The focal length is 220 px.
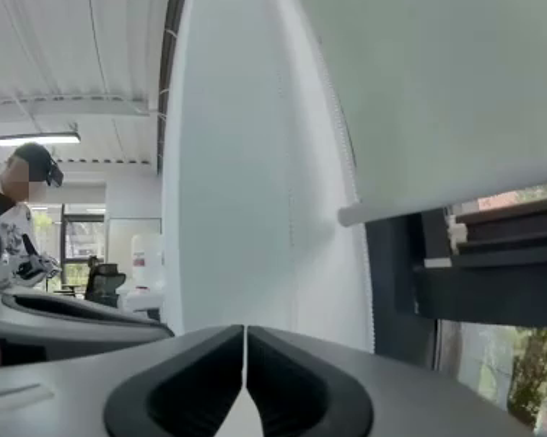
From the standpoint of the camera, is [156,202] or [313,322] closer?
[313,322]

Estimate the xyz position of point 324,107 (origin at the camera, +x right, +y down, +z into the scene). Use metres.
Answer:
(0.072, -0.153, 0.285)

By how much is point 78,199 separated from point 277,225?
454.3 cm

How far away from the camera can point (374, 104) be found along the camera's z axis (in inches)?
8.24

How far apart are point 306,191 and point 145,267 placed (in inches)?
63.52

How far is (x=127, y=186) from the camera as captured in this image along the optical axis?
10.702 feet

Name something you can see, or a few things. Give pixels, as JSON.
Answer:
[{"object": "person", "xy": [28, 196]}]

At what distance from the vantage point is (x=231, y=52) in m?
0.23

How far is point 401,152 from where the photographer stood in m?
0.19

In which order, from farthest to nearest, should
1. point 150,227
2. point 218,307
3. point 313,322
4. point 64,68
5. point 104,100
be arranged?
point 150,227 > point 104,100 > point 64,68 > point 313,322 > point 218,307

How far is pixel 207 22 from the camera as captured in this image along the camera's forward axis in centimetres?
21.8

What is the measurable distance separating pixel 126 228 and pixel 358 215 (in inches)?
153.06

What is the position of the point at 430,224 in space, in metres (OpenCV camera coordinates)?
(0.188, 0.006, 0.235)

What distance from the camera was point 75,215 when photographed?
3.03 metres

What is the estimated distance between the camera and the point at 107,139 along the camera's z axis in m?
2.57

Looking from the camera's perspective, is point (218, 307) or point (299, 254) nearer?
point (218, 307)

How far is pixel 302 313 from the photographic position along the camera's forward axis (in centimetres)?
21.1

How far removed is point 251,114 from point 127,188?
3.96 m
